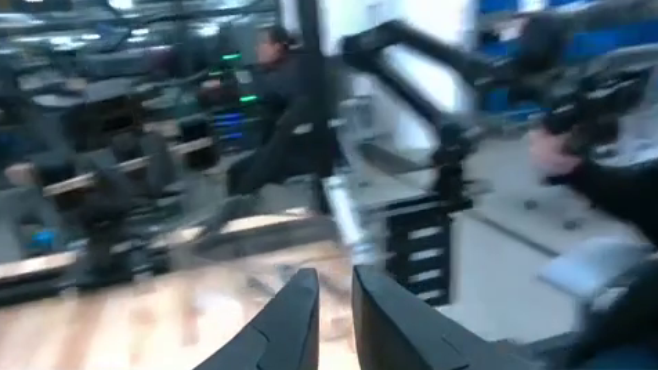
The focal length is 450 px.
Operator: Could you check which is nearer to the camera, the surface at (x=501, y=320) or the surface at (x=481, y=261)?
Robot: The surface at (x=501, y=320)
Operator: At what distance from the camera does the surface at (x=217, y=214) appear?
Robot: 0.661 metres
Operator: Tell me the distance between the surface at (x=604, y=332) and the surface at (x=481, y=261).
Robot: 1.739 metres
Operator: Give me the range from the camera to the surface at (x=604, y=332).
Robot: 0.701 metres
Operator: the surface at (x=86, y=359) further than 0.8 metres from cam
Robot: No
